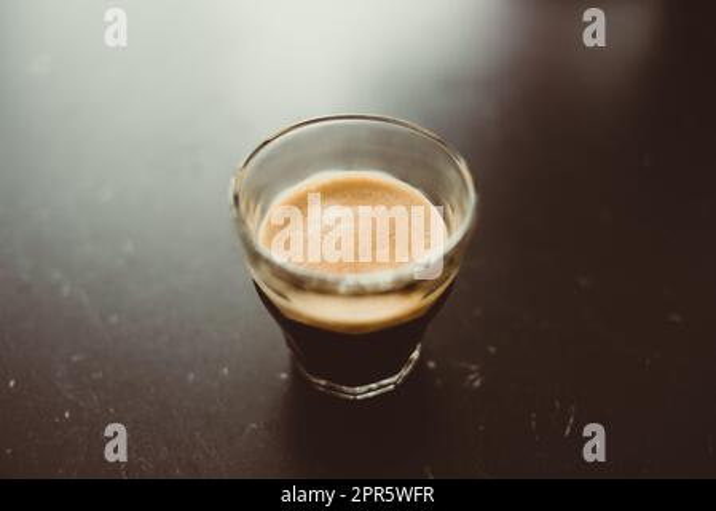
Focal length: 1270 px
sensor-to-glass cup seen at (372, 304) distance (cm)	33.2
lens-to-glass base distance (cm)	36.9
the glass rim distance from viewpoint (cm)	32.4
camera range to the surface at (381, 417) (cm)	36.5
Euclidean distance the glass rim seen at (370, 277) to the glass cup seen at (372, 304) (cm)	1.1
the surface at (531, 388) compared to the surface at (190, 40), nearer	surface at (531, 388)
the surface at (120, 31) camera range (cm)	46.8
